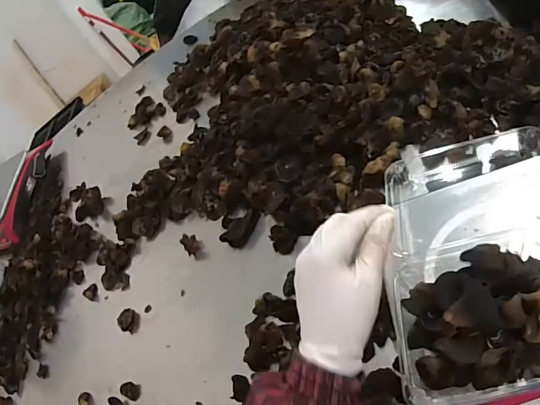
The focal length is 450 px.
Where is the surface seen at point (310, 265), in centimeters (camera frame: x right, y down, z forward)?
(2.8, 4.5, 32.2)

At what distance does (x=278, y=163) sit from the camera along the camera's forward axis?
2.244ft

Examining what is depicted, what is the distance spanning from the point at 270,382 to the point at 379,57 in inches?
21.46

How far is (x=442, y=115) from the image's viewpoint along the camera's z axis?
59.5cm

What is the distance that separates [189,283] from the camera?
725 millimetres

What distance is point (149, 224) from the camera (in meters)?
0.84

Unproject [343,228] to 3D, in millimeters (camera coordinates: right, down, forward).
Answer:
(55, 19, 336)

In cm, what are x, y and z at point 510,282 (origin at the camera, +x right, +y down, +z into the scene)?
(17.9, 6.2, 30.3)

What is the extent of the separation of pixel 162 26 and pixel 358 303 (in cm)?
346.6

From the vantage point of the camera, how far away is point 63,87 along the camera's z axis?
2644 mm

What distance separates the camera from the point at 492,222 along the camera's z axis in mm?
394

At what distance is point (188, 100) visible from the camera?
976 millimetres

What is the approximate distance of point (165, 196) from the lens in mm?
862

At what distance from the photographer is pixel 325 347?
30.8cm
